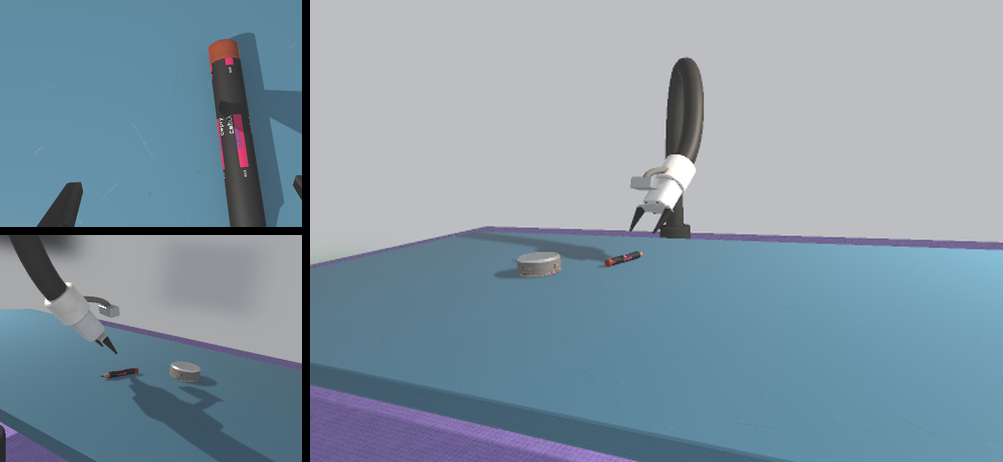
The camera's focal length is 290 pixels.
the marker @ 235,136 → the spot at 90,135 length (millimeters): 77
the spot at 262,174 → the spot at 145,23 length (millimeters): 109
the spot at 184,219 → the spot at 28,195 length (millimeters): 82
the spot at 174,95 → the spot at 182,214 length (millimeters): 64
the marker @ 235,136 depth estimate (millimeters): 139
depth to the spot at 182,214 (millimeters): 145
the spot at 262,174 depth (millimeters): 149
